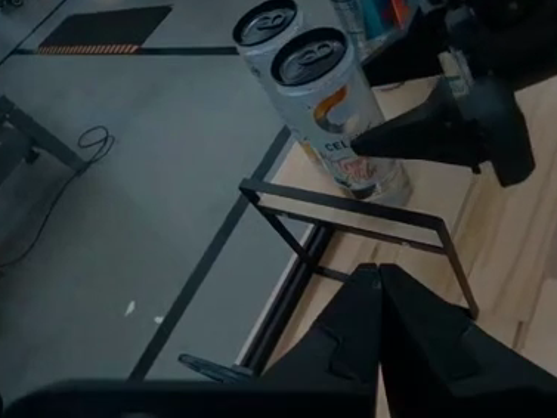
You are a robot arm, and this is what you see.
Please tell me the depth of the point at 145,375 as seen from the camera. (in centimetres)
169.0 centimetres.
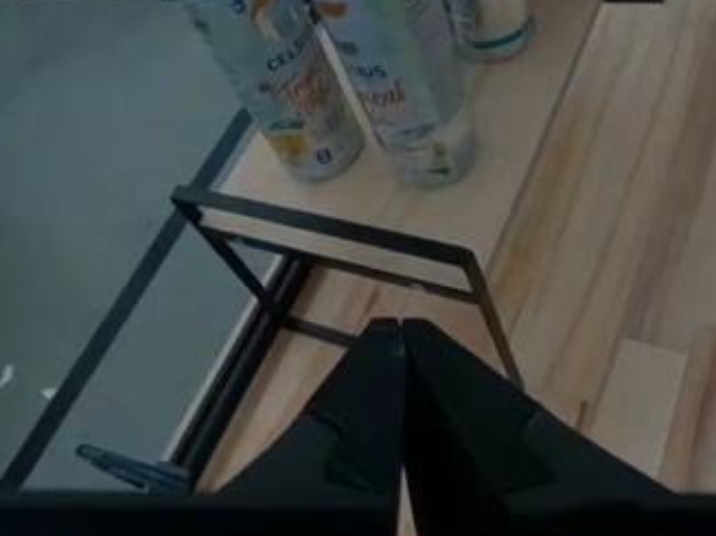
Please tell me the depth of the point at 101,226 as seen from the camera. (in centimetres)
199.4 centimetres.
